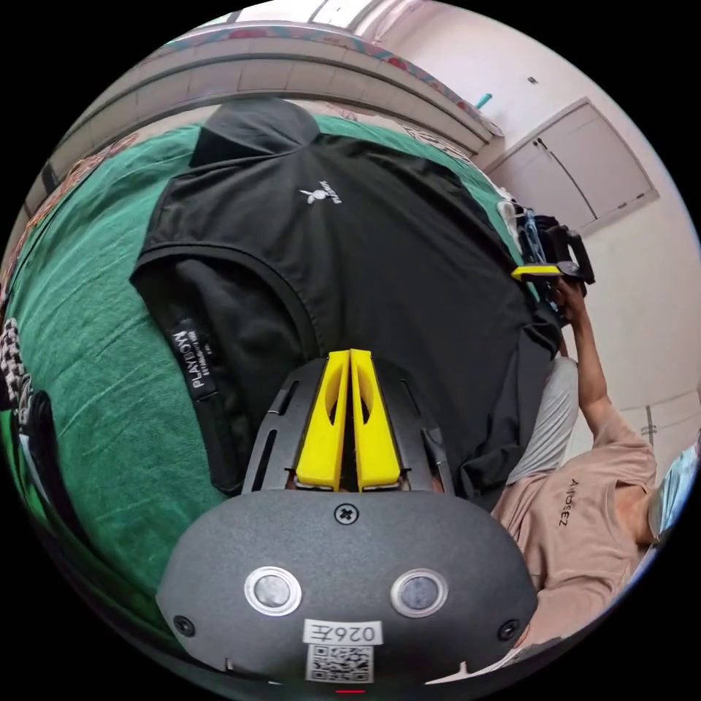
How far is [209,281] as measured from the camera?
17.1 centimetres

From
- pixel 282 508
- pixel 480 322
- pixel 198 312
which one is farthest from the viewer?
pixel 480 322

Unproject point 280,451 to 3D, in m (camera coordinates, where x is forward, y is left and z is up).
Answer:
(0.068, 0.027, -0.034)

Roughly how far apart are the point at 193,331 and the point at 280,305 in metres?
0.095

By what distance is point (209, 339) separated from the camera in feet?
0.573

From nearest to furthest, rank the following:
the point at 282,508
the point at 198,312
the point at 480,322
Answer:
the point at 282,508
the point at 198,312
the point at 480,322

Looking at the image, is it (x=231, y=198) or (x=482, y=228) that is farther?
(x=482, y=228)

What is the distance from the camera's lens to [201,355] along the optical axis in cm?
17.0

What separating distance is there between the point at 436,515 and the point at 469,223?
24.35 inches

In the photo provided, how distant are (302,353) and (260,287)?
8.5 centimetres

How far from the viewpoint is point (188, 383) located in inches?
6.42

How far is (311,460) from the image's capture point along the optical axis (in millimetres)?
67

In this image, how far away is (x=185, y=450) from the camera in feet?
0.497

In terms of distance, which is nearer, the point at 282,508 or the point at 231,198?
the point at 282,508

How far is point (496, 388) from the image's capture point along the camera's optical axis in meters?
0.340

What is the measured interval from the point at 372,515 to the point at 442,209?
22.84 inches

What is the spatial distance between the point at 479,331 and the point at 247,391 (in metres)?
0.391

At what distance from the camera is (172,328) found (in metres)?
0.160

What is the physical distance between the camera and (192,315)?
0.551 feet

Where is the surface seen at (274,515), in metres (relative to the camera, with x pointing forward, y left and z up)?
(0.044, 0.022, -0.043)

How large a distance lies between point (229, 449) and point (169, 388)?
89mm

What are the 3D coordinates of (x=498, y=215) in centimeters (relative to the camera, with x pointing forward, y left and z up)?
(64.2, -63.6, 62.5)

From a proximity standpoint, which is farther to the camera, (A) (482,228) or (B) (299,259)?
(A) (482,228)
